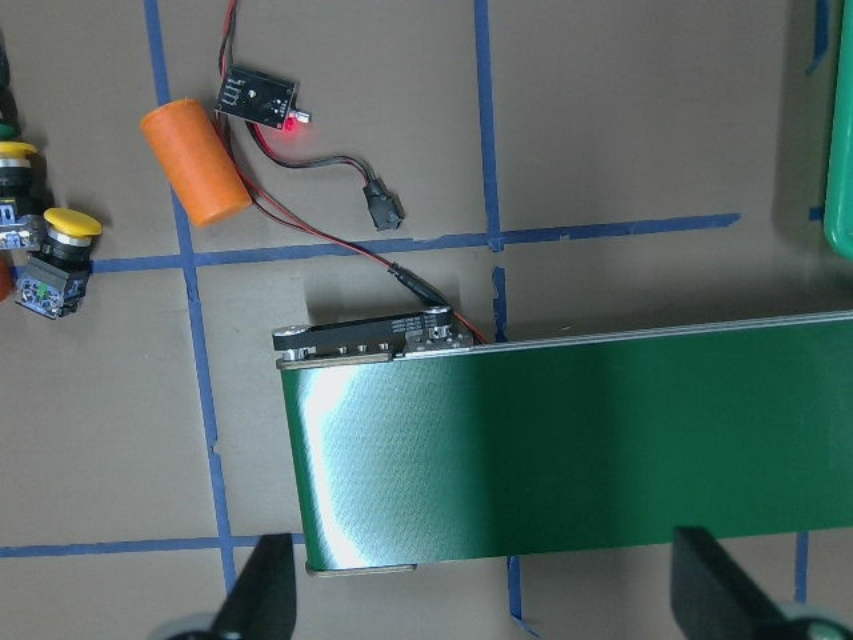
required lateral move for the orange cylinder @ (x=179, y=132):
left
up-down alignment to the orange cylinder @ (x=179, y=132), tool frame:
16.2 cm up
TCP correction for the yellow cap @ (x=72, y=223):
27.7 cm to the left, 9.9 cm up
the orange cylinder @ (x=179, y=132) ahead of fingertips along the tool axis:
29.5 cm
